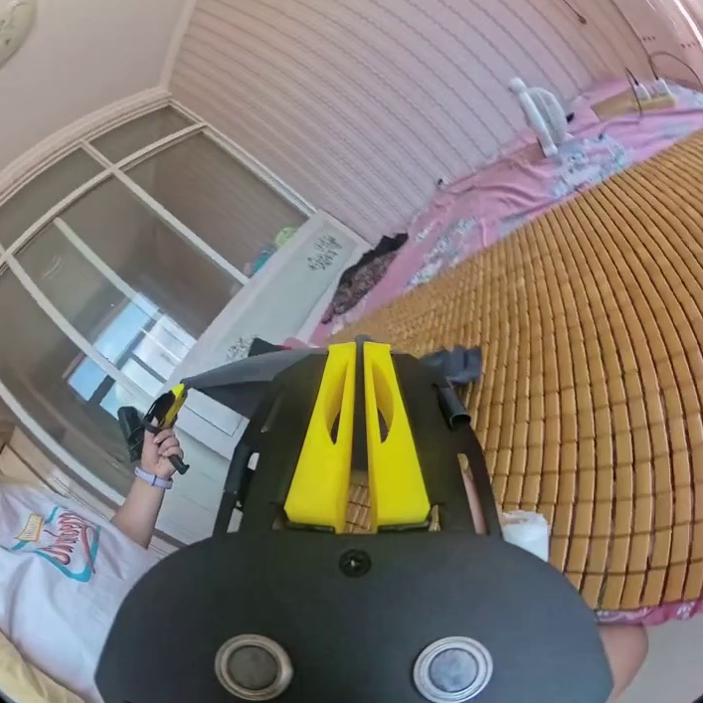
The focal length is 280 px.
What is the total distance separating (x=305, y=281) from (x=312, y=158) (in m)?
0.894

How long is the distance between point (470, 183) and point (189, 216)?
1710 mm

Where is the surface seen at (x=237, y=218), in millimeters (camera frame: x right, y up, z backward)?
(-807, 928, -1728)

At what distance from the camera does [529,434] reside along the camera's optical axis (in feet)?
1.013

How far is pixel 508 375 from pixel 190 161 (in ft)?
7.567

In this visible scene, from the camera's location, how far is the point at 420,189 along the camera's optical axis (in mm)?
1587

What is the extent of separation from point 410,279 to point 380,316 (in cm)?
18.2

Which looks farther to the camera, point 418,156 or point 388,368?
point 418,156

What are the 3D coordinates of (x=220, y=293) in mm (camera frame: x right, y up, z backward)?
(-783, 339, -1531)

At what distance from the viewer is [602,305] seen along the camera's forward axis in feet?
1.014

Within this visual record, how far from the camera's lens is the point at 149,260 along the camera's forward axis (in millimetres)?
1317

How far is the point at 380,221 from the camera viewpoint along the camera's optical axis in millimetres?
1878

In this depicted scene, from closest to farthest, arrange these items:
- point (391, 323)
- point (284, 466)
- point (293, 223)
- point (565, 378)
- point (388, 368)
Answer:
1. point (284, 466)
2. point (388, 368)
3. point (565, 378)
4. point (391, 323)
5. point (293, 223)

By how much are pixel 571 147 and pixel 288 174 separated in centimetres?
180.8

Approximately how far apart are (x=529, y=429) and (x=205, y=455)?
4.462ft

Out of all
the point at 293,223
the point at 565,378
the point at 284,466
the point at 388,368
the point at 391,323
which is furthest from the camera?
the point at 293,223

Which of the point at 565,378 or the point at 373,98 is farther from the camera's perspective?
the point at 373,98

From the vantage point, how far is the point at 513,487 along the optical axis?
28.1cm

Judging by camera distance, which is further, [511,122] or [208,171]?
[208,171]

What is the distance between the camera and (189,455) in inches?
46.16

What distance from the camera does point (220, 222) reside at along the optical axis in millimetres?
1660

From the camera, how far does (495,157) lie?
3.624 ft

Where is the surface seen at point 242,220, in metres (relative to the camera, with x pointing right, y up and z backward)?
(-0.776, 0.918, -1.747)
